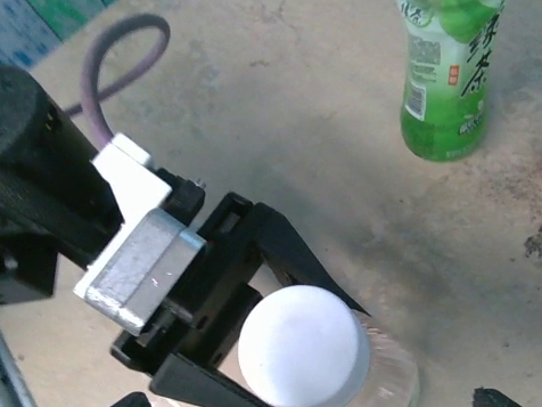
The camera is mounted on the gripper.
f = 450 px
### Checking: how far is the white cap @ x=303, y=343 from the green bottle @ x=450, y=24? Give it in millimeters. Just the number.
215

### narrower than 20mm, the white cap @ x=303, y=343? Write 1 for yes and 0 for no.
0

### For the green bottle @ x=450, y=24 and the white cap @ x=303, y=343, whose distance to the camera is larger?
green bottle

